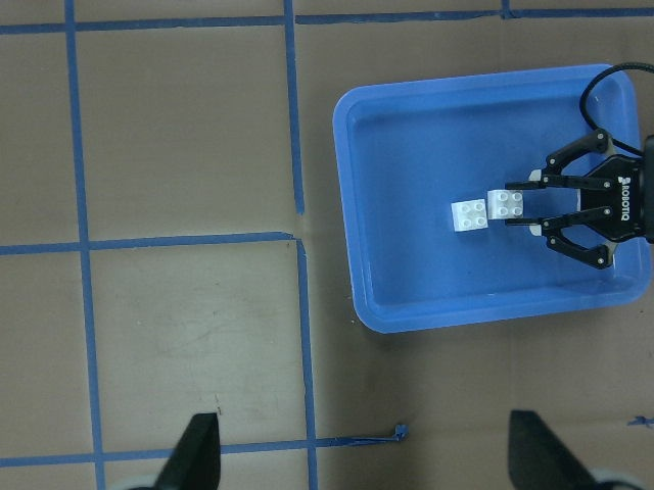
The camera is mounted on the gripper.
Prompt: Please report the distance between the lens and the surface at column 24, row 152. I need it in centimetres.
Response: 52 cm

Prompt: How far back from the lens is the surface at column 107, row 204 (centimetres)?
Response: 53 cm

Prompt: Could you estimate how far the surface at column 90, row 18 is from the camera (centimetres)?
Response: 52 cm

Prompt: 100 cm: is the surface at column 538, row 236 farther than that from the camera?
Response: No

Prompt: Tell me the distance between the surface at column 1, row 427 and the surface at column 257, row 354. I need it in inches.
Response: 12 in

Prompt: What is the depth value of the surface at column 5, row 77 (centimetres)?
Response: 52 cm

